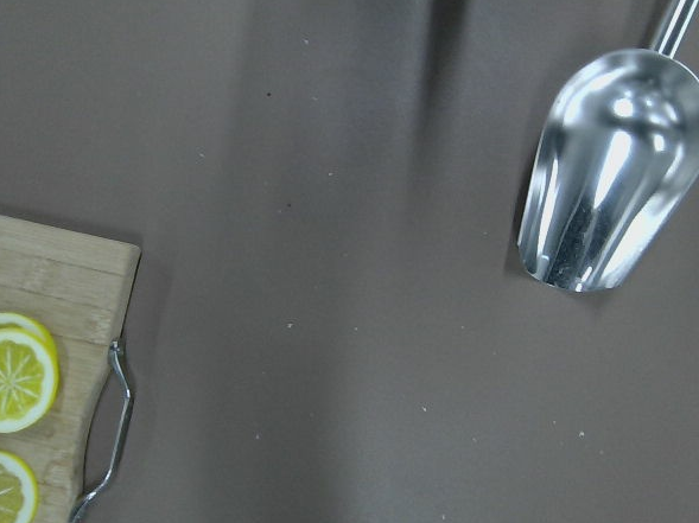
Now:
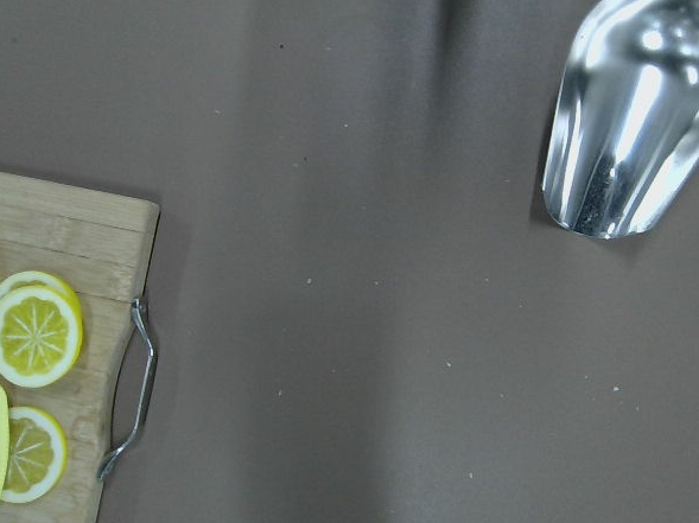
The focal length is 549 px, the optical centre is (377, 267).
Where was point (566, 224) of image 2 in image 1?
[539, 276]
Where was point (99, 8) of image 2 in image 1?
[83, 46]
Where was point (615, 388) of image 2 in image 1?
[581, 433]
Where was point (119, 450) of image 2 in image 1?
[91, 494]
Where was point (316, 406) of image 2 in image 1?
[294, 450]
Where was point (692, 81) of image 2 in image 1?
[659, 147]
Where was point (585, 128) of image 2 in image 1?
[561, 184]
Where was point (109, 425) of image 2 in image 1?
[82, 468]
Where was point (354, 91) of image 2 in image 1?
[338, 141]
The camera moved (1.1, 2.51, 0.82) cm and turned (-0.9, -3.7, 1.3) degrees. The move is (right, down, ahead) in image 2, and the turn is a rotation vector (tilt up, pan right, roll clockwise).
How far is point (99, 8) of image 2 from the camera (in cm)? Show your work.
In image 1: (83, 46)
Lens distortion: small
With the camera's turn undone = (83, 46) rotated by (0.9, 3.7, -1.3) degrees = (121, 49)
Shift in y = 49 - 8 = 41 px
Pixels from centre = 49 - 267 = -218 px
Depth = (focal length × move down - pixels from centre × move ahead) / shift = (549 × 2.51 - (-218) × 0.82) / 41 = (1377.99 - (-178.76)) / 41 = 1556.75 / 41 = 38.0 cm
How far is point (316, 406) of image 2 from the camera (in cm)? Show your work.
In image 1: (294, 450)
Lens distortion: small
With the camera's turn undone = (294, 450) rotated by (0.9, 3.7, -1.3) degrees = (334, 441)
Shift in y = 441 - 406 = 35 px
Pixels from centre = 441 - 267 = 174 px
Depth = (focal length × move down - pixels from centre × move ahead) / shift = (549 × 2.51 - 174 × 0.82) / 35 = (1377.99 - 142.68) / 35 = 1235.31 / 35 = 35.3 cm
